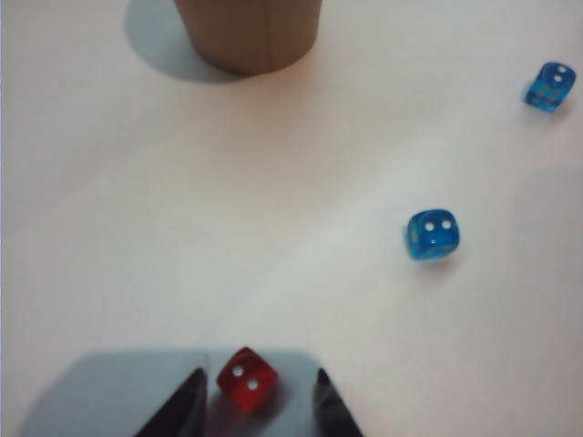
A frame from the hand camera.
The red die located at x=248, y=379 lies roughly 0.6 centimetres from the fingertips.
